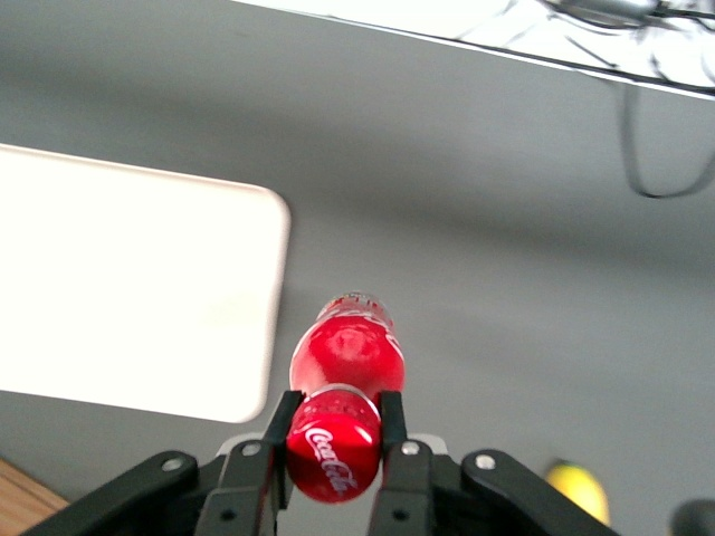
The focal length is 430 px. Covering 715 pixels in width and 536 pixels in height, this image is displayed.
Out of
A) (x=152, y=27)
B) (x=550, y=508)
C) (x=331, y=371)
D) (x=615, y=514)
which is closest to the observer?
(x=550, y=508)

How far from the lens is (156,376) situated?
0.47m

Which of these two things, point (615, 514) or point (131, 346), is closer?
point (131, 346)

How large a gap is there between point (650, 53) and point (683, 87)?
53 mm

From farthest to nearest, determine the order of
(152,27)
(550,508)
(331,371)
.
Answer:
(152,27) > (331,371) > (550,508)

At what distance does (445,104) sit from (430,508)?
0.45 m

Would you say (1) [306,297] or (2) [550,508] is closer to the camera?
(2) [550,508]

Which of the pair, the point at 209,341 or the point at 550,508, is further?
the point at 209,341

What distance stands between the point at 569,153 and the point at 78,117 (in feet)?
1.73

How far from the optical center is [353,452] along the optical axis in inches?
4.67

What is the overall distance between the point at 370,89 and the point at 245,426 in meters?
0.40

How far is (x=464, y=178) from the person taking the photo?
46.9cm

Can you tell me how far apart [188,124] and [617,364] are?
0.55 metres

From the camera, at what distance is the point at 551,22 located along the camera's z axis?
18.07 inches

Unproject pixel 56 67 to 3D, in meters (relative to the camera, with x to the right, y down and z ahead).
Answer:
(-0.316, -0.208, 0.440)

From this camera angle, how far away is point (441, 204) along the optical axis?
471 millimetres

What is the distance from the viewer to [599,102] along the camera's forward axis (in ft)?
1.53

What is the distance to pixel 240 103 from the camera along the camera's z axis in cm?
45.2

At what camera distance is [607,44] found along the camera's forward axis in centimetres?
46.3

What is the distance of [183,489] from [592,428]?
0.53 meters

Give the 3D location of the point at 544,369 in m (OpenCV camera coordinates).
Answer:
(0.210, 0.116, 0.494)

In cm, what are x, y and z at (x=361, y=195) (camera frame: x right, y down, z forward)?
(-0.1, -7.9, 46.6)

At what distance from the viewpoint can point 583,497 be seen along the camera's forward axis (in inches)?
18.86
